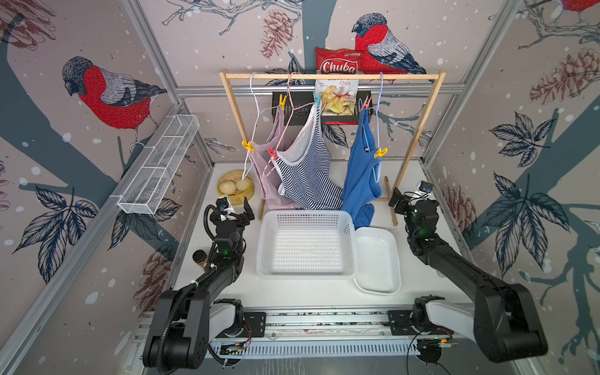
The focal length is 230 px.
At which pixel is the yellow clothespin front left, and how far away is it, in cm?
(250, 147), 64.9 cm
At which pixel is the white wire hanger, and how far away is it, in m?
(244, 173), 0.643 m
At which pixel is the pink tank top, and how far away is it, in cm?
(266, 167), 67.4 cm
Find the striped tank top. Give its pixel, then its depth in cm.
(303, 160), 85.6 cm
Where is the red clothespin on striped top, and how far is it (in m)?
(274, 154), 0.671 m
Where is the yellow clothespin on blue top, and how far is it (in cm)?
(381, 153), 63.6 cm
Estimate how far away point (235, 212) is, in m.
0.747
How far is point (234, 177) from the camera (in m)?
1.142
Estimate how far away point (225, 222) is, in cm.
66.9
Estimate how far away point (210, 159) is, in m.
1.244
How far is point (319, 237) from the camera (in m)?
0.955
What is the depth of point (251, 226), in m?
0.806
